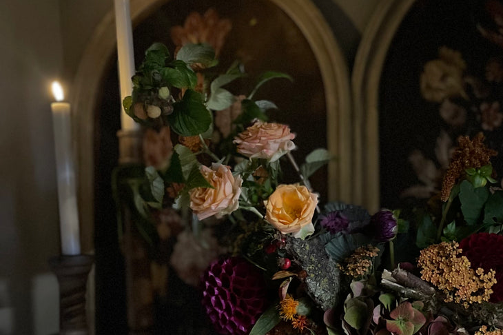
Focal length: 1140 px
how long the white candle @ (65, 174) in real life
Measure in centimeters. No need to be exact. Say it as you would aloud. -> twenty-six centimetres
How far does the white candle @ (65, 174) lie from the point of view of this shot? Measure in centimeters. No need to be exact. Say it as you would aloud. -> one hundred seventy-one centimetres
